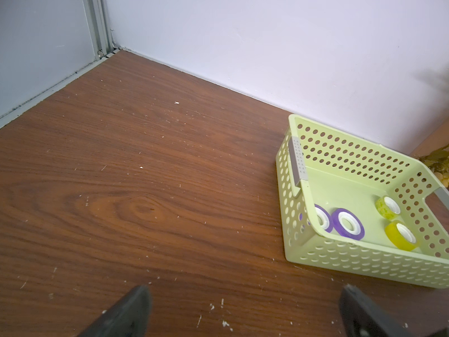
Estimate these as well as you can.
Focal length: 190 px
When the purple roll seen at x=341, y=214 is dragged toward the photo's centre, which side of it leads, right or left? left
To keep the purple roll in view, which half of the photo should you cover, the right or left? left
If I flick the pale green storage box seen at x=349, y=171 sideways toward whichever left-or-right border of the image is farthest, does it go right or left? left
